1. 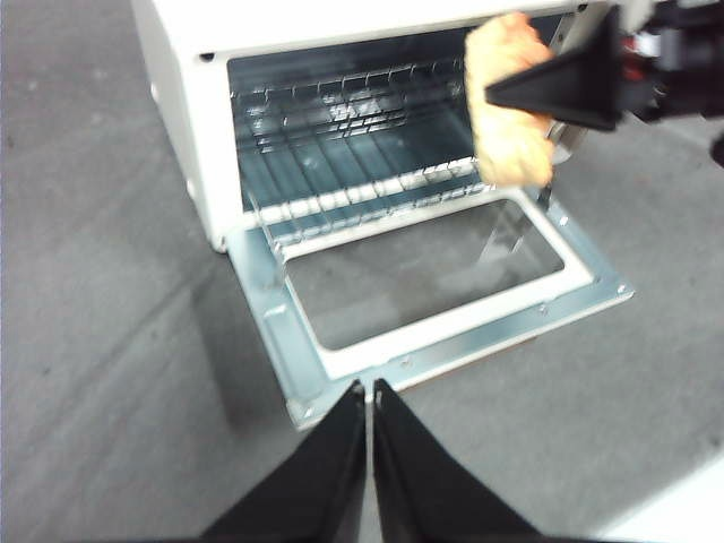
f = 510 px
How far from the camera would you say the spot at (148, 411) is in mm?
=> I'd estimate 350 mm.
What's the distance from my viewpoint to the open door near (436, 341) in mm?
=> I'd say 366 mm.
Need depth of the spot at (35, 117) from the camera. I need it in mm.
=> Maybe 485 mm.
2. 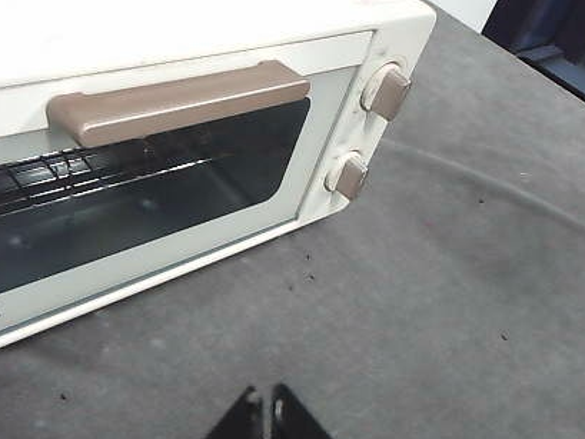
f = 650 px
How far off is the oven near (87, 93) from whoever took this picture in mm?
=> Roughly 285 mm.
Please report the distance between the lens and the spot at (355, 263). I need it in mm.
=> The depth is 547 mm.
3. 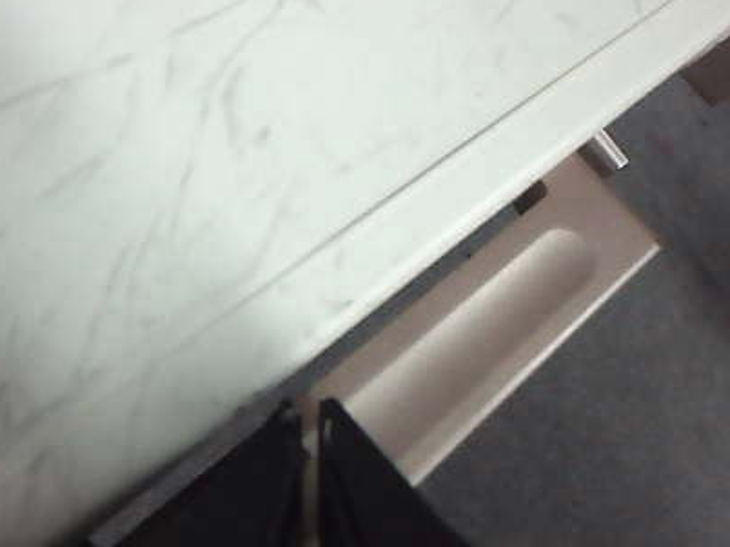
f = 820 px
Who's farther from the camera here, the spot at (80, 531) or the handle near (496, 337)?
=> The handle near (496, 337) is further away.
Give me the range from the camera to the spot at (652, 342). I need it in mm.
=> 412 mm or so.
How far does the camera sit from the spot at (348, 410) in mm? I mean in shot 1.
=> Around 102 mm.
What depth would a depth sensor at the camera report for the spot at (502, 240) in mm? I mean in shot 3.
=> About 156 mm from the camera.
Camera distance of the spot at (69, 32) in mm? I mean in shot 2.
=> It's about 288 mm away.
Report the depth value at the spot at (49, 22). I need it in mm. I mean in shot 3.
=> The spot at (49, 22) sits about 108 mm away.
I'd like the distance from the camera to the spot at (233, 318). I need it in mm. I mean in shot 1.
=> Maybe 398 mm.
